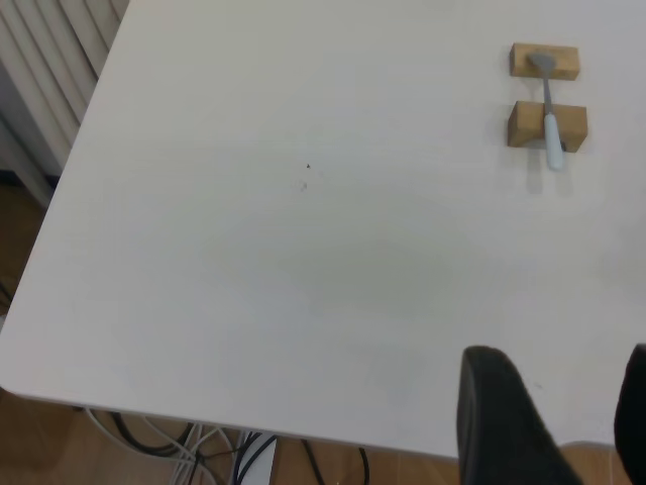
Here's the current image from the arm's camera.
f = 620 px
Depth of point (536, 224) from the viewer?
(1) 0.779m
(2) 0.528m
2

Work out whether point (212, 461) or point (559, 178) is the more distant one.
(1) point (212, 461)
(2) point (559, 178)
1

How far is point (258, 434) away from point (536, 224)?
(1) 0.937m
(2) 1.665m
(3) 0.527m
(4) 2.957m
1

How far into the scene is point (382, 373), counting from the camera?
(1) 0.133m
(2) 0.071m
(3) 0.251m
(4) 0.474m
4

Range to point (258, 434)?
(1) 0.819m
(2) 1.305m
2

